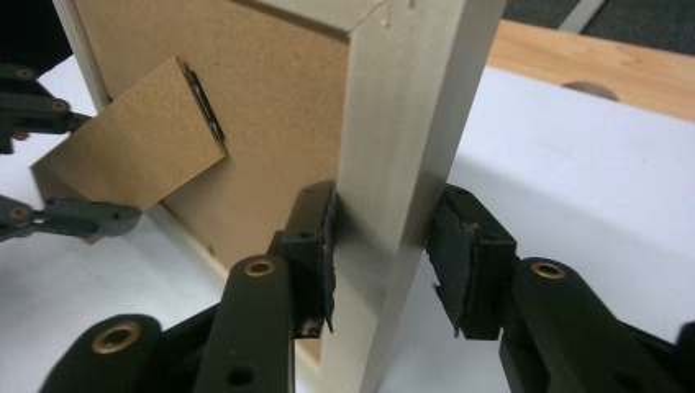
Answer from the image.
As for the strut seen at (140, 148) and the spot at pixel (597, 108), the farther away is the spot at pixel (597, 108).
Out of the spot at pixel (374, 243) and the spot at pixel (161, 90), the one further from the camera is the spot at pixel (161, 90).
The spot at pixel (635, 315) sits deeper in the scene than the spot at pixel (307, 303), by 10.9 cm.
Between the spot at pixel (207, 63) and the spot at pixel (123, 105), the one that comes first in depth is the spot at pixel (207, 63).
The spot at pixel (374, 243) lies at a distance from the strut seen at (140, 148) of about 14.5 cm.
